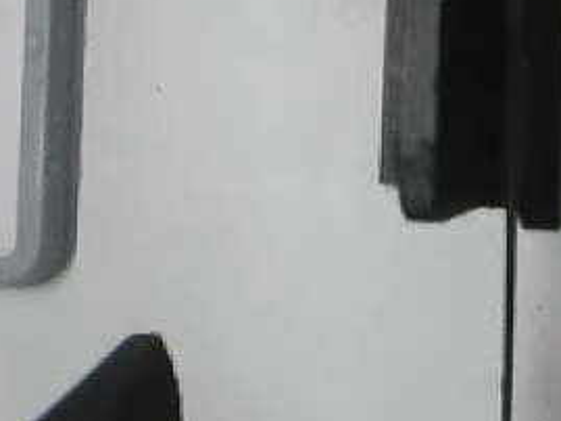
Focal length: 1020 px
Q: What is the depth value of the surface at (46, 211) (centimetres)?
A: 26.6 centimetres
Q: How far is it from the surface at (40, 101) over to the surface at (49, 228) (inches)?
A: 1.2 inches
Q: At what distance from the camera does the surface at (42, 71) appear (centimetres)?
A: 26.4 centimetres
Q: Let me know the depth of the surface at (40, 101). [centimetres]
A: 26.4 centimetres
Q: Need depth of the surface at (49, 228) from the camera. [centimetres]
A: 26.7 centimetres
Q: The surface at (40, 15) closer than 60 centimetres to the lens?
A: Yes
